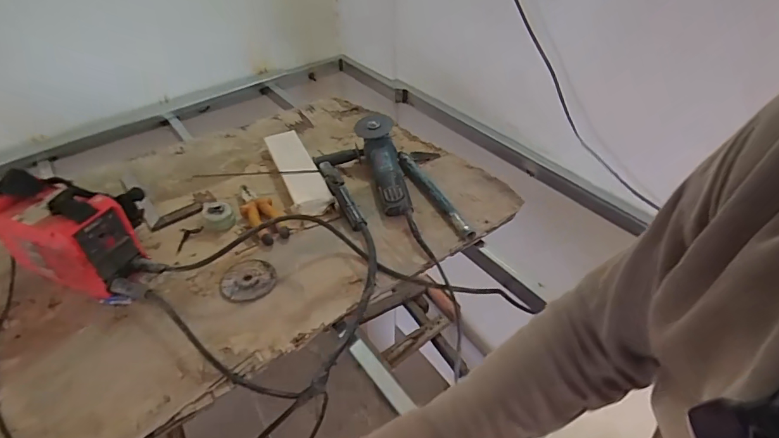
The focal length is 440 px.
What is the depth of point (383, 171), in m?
0.912
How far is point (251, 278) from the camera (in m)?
0.782
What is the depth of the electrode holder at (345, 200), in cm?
92.7
